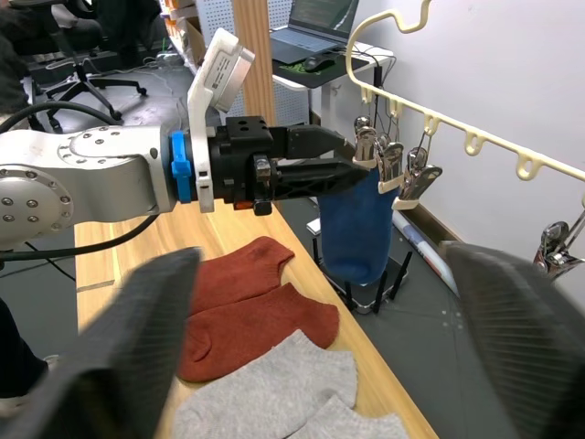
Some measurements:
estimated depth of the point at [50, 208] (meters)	0.218
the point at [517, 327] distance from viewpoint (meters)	0.072
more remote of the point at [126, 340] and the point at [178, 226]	point at [178, 226]
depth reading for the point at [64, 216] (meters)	0.226
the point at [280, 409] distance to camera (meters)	0.359
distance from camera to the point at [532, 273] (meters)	0.077
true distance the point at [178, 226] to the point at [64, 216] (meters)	0.314
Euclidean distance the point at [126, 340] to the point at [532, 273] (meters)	0.083
